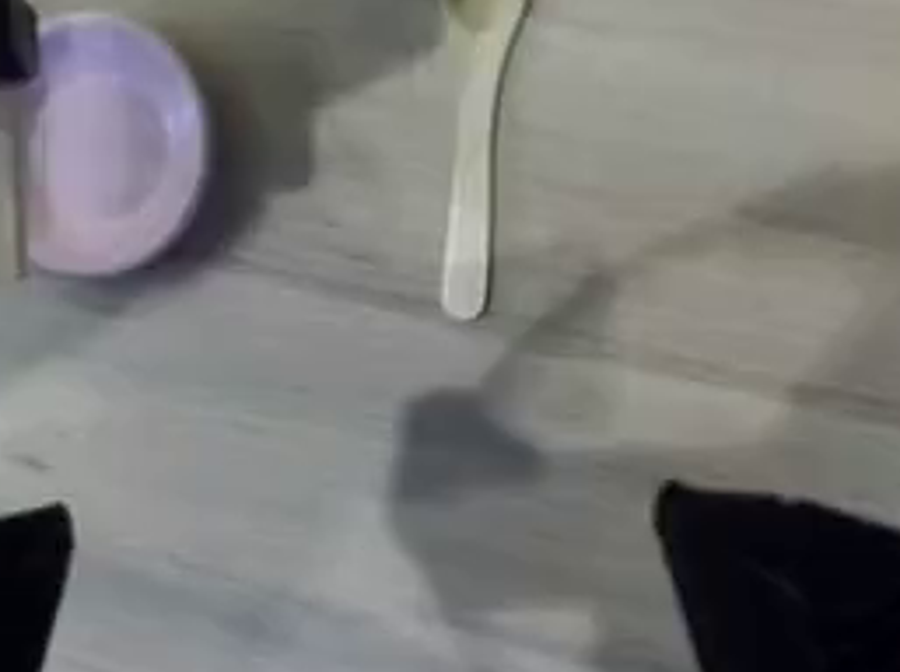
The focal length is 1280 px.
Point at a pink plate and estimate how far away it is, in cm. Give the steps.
Pixel: (113, 103)
Opposite edges: (117, 19), (117, 271)
Size in pixels = 271 - 19 = 252 px
True size: about 7.6 cm
Depth = focal length * true size / size in pixels = 1280 * 7.6 / 252 = 38.6 cm
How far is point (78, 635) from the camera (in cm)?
42.2
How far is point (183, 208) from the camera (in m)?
0.384
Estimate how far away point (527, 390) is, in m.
0.376
